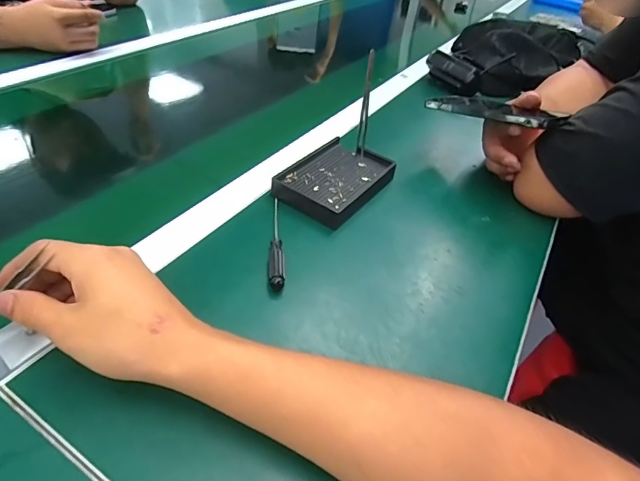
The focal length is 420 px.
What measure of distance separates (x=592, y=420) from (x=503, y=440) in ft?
1.50

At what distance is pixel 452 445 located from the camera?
22.5 cm

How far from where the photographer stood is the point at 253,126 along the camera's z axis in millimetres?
2023

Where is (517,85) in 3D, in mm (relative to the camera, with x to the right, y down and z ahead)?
(352, -276, 747)

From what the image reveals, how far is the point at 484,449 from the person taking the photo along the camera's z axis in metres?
0.22

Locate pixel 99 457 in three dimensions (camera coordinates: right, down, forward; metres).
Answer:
(-0.136, 0.133, 0.258)

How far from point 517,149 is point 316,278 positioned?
309 mm

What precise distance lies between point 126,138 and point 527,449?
1.19 m

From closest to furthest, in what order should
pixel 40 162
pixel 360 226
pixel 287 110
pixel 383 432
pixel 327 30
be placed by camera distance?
1. pixel 383 432
2. pixel 360 226
3. pixel 40 162
4. pixel 327 30
5. pixel 287 110

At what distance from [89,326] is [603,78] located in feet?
2.55

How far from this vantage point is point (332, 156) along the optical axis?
0.53 meters

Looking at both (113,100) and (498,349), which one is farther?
(113,100)

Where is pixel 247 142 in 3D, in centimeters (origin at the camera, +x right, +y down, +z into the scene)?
(-35.4, -47.5, 204.6)

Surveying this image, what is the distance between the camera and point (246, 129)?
6.642 ft

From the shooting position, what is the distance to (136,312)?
10.30 inches

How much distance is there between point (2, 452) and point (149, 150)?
1061mm

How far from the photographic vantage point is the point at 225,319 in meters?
0.34

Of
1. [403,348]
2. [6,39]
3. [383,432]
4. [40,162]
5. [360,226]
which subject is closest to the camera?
[383,432]

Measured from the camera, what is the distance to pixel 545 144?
46.6 centimetres

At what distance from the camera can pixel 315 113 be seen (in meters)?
1.91

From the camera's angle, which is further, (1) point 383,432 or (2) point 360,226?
(2) point 360,226

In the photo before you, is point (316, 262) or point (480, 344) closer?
point (480, 344)

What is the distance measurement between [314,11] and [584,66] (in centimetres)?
79.9
